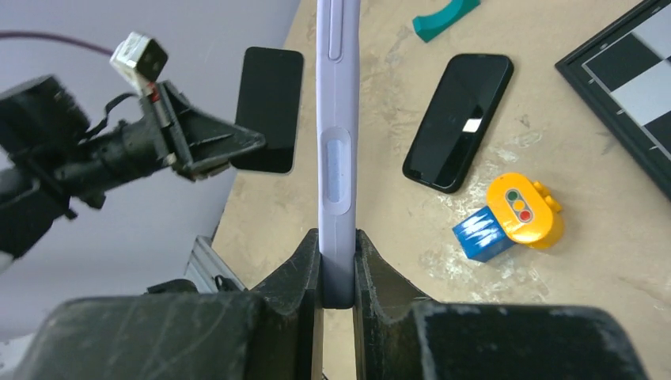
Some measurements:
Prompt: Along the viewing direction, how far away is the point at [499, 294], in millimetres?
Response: About 300 mm from the camera.

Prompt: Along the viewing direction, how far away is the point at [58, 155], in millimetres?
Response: About 333 mm from the camera.

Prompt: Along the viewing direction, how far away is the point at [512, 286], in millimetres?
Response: About 293 mm from the camera.

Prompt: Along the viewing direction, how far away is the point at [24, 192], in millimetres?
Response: About 316 mm from the camera.

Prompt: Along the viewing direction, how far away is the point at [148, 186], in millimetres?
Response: About 714 mm from the camera.

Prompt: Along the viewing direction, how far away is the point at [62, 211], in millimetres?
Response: About 340 mm from the camera.

